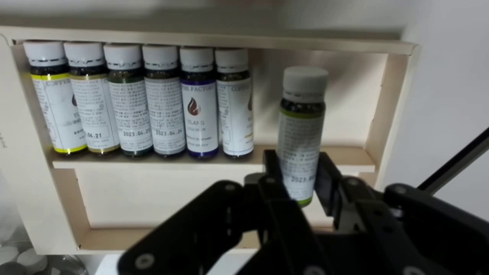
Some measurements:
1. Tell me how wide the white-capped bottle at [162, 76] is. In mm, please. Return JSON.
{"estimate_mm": 23}
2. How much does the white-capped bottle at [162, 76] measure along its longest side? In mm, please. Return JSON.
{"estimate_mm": 78}
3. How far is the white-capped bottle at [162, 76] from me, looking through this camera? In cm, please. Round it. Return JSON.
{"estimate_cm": 18}
